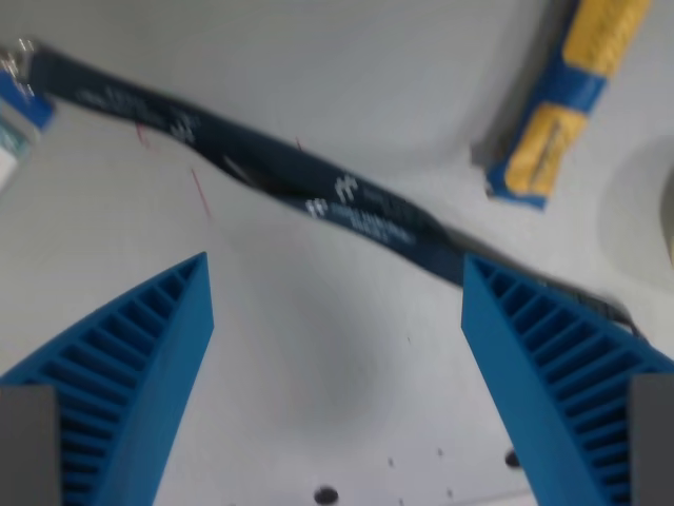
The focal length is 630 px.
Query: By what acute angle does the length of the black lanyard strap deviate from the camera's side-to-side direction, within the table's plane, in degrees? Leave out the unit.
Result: 25
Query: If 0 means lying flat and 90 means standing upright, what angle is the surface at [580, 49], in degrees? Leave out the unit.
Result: 31
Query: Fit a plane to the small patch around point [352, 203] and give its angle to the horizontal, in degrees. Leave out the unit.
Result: 9
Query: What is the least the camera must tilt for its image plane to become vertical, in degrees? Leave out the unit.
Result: 69
